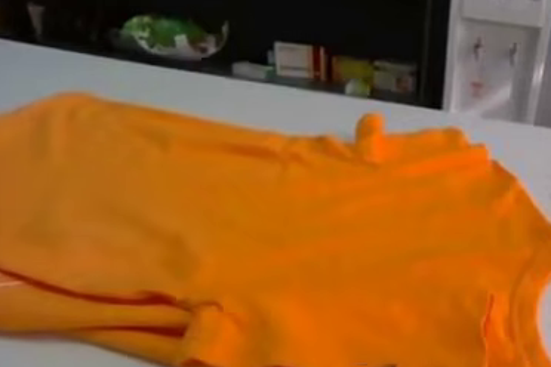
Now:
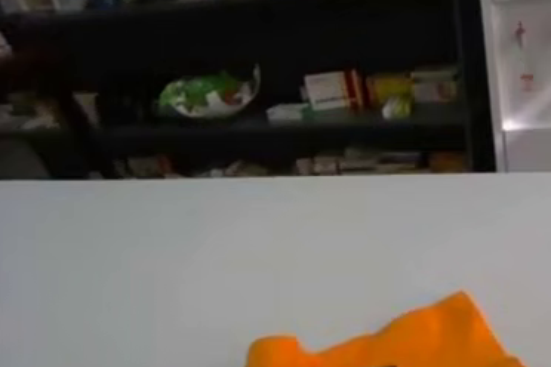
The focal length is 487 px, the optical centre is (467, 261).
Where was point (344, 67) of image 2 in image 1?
[313, 43]
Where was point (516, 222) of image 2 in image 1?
[483, 137]
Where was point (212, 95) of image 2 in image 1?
[181, 38]
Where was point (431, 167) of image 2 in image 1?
hidden
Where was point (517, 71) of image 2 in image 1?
[470, 78]
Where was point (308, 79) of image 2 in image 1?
[278, 45]
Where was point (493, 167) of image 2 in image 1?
hidden
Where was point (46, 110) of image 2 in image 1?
out of view
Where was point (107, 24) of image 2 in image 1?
out of view
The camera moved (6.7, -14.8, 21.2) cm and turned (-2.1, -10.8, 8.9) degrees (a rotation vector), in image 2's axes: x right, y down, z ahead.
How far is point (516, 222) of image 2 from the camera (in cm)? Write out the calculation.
Same point in image 1: (483, 137)
Lens distortion: small
Without the rotation = (483, 137) rotated by (2.1, 10.8, -8.9) degrees = (555, 107)
Parallax in y = 107 - 222 = -115 px
Pixels from centre = 107 - 261 = -154 px
Depth = (focal length * move down - pixels from centre * move ahead) / parallax = (487 * (-14.8) - (-154) * 21.2) / (-115) = (-7207.6 - (-3264.8)) / (-115) = -3942.8 / (-115) = 34.3 cm
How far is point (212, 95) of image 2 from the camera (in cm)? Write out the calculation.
Same point in image 1: (181, 38)
Lens distortion: small
Without the rotation = (181, 38) rotated by (2.1, 10.8, -8.9) degrees = (261, 75)
Parallax in x = 261 - 212 = 49 px
Pixels from centre = 261 - 467 = -206 px
Depth = (focal length * move right - pixels from centre * move ahead) / parallax = (487 * 6.7 - (-206) * 21.2) / 49 = (3262.9 - (-4367.2)) / 49 = 7630.1 / 49 = 155.7 cm
